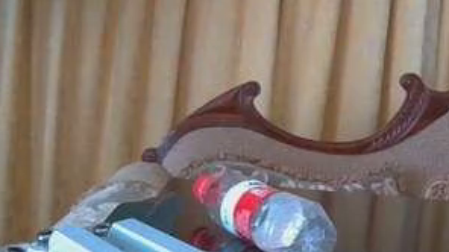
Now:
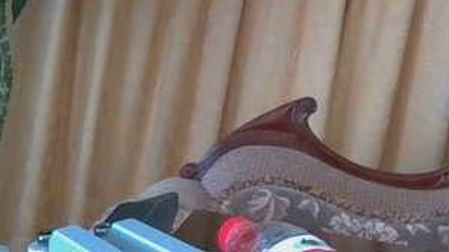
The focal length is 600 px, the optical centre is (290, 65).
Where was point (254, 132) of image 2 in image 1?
[206, 116]
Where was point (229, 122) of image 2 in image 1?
[182, 107]
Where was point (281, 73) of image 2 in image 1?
[226, 60]
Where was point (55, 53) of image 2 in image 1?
[11, 57]
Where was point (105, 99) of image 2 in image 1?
[63, 96]
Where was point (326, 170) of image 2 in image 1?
[273, 144]
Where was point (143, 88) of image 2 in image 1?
[98, 84]
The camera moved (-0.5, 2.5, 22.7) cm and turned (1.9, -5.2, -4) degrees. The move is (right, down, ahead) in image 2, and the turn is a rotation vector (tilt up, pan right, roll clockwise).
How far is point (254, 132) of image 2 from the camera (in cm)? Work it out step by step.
In image 1: (206, 116)
Lens distortion: small
Corrected for the turn = (206, 116) rotated by (-1.9, 5.2, 4) degrees = (257, 131)
Disparity in x = 257 - 254 = 3 px, too small to triangulate
Depth ≈ 181.0 cm
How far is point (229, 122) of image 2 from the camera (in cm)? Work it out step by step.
In image 1: (182, 107)
Lens distortion: small
Corrected for the turn = (182, 107) rotated by (-1.9, 5.2, 4) degrees = (234, 121)
Disparity in x = 234 - 229 = 5 px, too small to triangulate
Depth ≈ 235.9 cm
